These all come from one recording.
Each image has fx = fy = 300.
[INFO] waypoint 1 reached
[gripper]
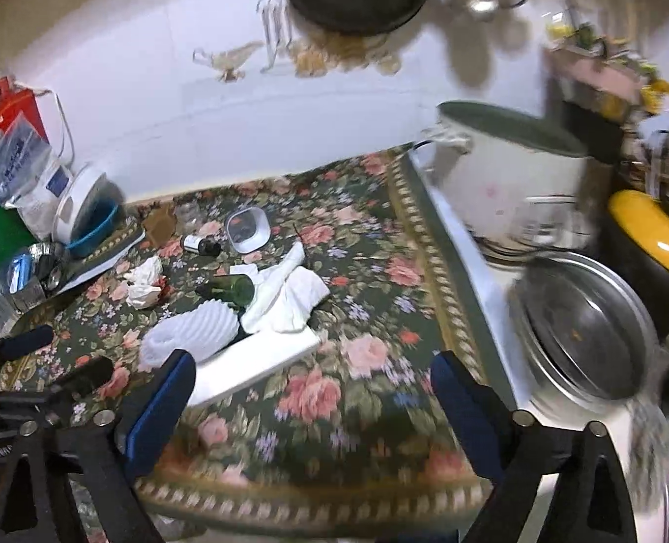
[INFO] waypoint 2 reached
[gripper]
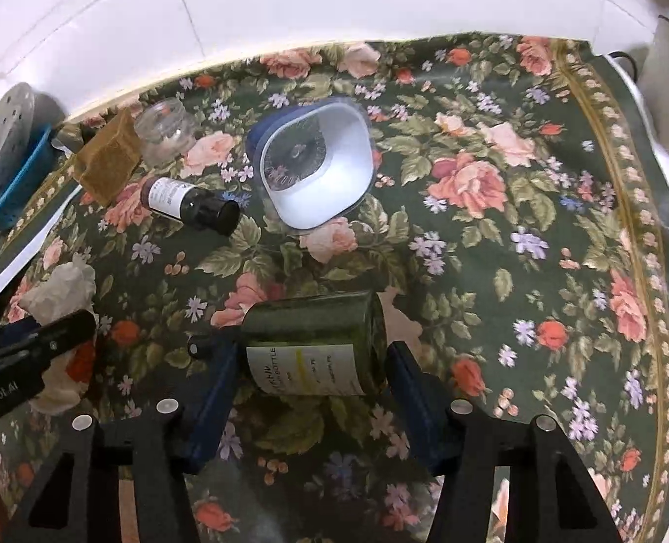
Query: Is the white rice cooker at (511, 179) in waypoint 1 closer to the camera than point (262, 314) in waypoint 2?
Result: no
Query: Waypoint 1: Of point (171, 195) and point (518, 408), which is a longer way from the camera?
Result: point (171, 195)
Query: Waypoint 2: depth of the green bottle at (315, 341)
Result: 10.0 cm
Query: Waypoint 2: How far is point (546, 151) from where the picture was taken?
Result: 19.6 cm
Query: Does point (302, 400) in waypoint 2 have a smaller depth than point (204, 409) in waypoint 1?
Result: yes
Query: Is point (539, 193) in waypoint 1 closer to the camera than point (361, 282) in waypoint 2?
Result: no
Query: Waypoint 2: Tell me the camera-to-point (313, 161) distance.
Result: 17.8 cm
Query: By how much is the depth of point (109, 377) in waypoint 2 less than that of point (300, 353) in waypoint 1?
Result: 16.6 cm
